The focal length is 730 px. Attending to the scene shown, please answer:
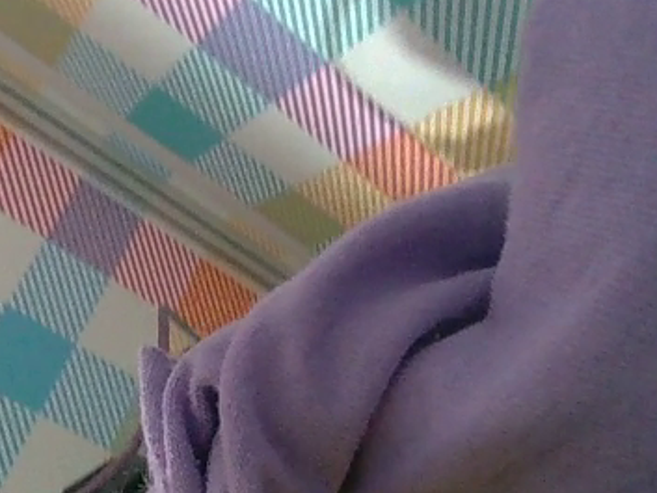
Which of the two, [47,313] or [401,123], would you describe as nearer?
[401,123]

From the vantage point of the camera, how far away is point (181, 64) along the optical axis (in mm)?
670

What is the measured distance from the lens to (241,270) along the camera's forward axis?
3.031 ft

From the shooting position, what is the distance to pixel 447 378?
80 mm

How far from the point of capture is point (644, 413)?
0.240ft

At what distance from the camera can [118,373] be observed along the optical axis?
0.80m

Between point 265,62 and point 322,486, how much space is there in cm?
58.5

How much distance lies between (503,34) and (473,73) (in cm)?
4.3

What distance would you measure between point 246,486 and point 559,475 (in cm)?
3.2

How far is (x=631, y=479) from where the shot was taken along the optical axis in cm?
7.5

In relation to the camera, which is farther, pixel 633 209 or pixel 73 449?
pixel 73 449

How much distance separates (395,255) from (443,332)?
10 millimetres

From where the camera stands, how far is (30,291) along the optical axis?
0.76 meters

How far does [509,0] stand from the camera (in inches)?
19.91

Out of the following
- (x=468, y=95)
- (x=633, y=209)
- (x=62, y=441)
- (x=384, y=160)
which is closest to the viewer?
(x=633, y=209)

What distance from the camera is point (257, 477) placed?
72mm

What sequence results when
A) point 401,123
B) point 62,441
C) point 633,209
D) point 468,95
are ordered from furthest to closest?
point 62,441 → point 401,123 → point 468,95 → point 633,209

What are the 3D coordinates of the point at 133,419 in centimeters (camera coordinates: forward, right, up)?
(80.0, -22.1, -19.7)

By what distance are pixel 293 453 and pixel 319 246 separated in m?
0.80

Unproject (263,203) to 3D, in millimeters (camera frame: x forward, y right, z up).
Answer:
(828, -75, 47)

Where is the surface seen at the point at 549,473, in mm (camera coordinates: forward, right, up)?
(77, 23, -23)

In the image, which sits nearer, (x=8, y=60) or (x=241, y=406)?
(x=241, y=406)

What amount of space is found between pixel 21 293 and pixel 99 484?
0.42 meters
